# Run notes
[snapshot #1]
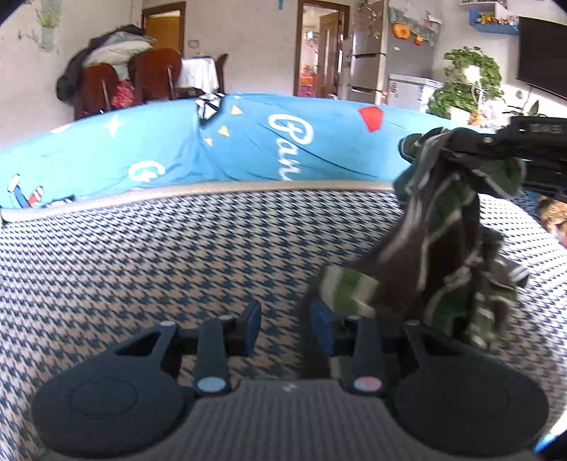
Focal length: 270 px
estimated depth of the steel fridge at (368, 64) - 199.9 cm
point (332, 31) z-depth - 334.9 cm
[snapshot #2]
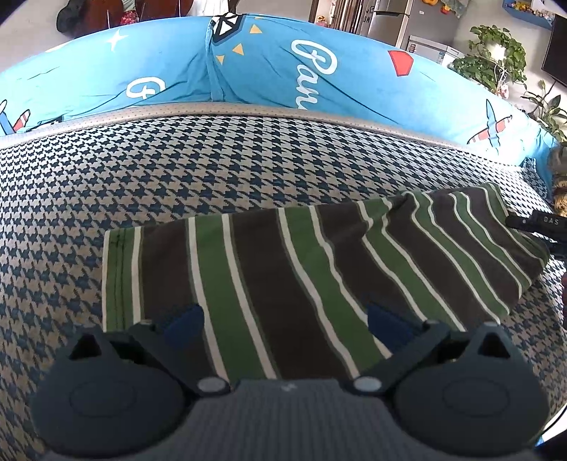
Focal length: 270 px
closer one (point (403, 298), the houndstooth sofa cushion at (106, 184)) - point (403, 298)
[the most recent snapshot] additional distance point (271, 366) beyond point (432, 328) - 7.5 cm
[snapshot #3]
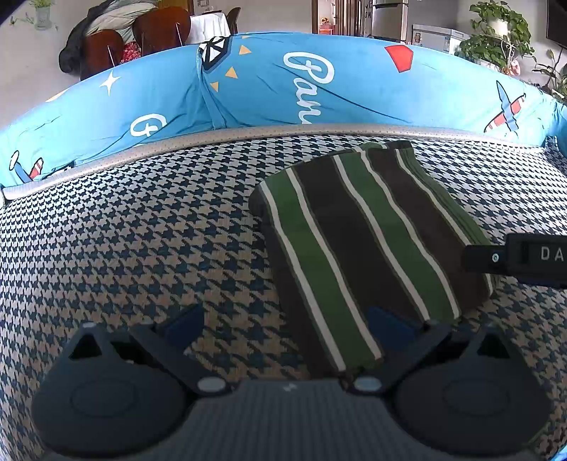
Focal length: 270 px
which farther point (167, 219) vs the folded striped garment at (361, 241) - point (167, 219)
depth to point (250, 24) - 280.6 cm
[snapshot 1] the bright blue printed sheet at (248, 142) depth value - 47.8 cm
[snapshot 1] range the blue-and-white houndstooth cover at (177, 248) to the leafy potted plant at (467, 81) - 196.0 cm
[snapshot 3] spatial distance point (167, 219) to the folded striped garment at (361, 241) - 21.5 cm
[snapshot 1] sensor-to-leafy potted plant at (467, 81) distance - 122.0 cm
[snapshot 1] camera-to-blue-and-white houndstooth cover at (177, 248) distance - 34.6 cm
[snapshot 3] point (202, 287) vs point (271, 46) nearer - point (202, 287)
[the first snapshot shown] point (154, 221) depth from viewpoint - 39.3 cm
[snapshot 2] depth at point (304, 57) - 37.4 cm
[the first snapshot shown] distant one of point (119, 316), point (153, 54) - point (153, 54)
